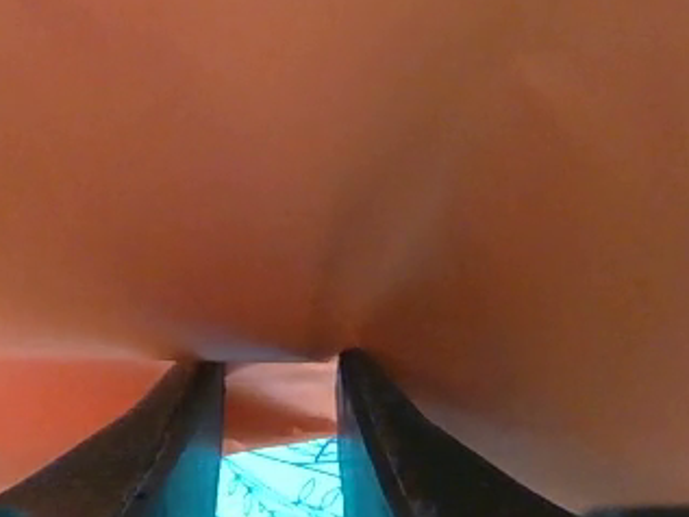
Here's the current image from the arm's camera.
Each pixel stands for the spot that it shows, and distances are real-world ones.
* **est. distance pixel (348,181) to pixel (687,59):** 5.0 cm
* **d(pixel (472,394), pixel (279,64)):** 6.3 cm
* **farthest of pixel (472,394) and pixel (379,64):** Pixel (472,394)
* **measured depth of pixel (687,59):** 10.3 cm
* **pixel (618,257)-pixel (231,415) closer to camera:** Pixel (618,257)
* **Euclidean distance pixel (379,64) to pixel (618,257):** 4.3 cm
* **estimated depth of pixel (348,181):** 13.1 cm
